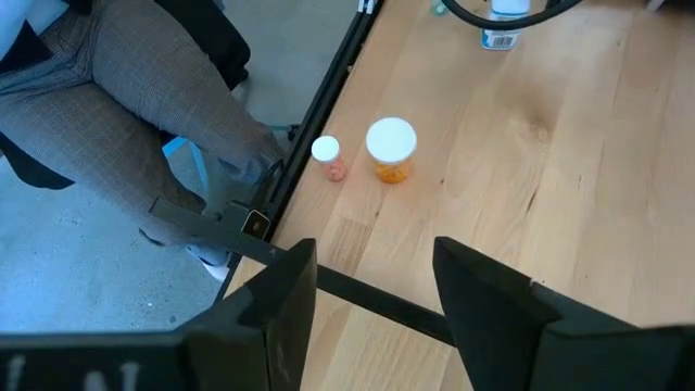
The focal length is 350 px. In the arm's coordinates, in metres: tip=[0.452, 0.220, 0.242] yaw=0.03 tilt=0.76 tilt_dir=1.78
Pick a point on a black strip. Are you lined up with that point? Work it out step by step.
Black strip: pixel (358, 293)
Where the gripper would land if lowered straight down: (402, 310)
Offset right in the picture ≈ -0.016 m
Offset up in the picture ≈ -0.005 m, after correcting for the viewing angle (in raw pixels, the point is above the landing spot)
Picture right, in the arm's axes = (cos(yaw), sin(yaw)) = (cos(0.03), sin(0.03)) = (1.000, 0.030)
Picture up, in the arm's axes = (-sin(yaw), cos(yaw)) = (-0.030, 1.000)
Move = offset right × picture right + offset up × picture up = -0.016 × (1.000, 0.030) + (-0.005) × (-0.030, 1.000) = (-0.016, -0.005) m
New position = tip + move = (0.452, 0.220) + (-0.016, -0.005) = (0.436, 0.215) m
Distance to move = √((-0.016)² + (-0.005)²) = 0.017 m
Lined up (within 0.02 m)? 0.017 < 0.02, so yes
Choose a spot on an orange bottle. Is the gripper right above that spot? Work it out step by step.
Orange bottle: pixel (391, 147)
Where the gripper would land if lowered straight down: (402, 310)
Offset right in the picture ≈ 0.000 m
Offset up in the picture ≈ 0.134 m
Picture right, in the arm's axes = (cos(yaw), sin(yaw)) = (cos(0.03), sin(0.03)) = (1.000, 0.030)
Picture up, in the arm's axes = (-sin(yaw), cos(yaw)) = (-0.030, 1.000)
Move = offset right × picture right + offset up × picture up = 0.000 × (1.000, 0.030) + 0.134 × (-0.030, 1.000) = (-0.004, 0.134) m
New position = tip + move = (0.452, 0.220) + (-0.004, 0.134) = (0.448, 0.354) m
Distance to move = √((-0.004)² + 0.134²) = 0.134 m
Lined up (within 0.02 m)? 0.134 ≥ 0.02, so no
